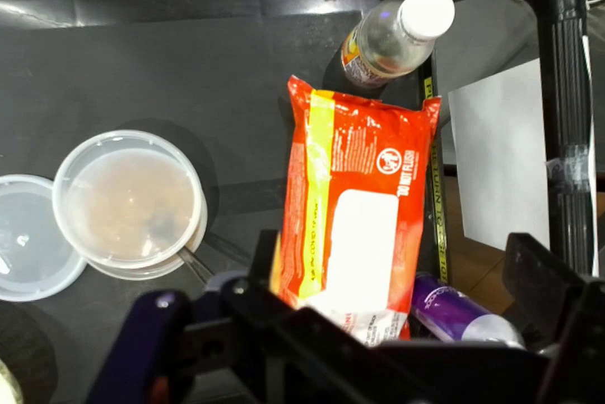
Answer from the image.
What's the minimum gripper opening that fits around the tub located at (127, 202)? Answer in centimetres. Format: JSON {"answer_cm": 12.1}
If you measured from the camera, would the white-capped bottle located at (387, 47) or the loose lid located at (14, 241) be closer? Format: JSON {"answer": "white-capped bottle"}
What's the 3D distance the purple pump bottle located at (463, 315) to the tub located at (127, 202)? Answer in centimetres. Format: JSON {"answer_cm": 30.6}
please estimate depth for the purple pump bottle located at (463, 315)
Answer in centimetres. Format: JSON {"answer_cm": 34.3}
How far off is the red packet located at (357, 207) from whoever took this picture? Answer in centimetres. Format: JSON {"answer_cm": 37.5}
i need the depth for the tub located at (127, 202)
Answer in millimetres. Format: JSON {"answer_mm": 365}
